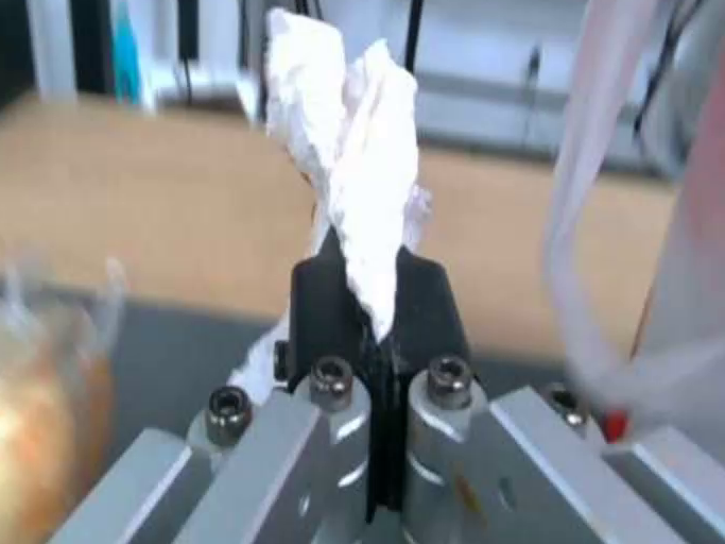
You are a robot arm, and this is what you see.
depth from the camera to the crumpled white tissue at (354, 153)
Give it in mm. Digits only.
120

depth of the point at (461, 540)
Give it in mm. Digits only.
100

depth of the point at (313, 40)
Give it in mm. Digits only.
127

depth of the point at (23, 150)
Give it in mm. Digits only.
424

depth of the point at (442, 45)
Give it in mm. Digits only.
2697

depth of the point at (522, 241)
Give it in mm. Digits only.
457

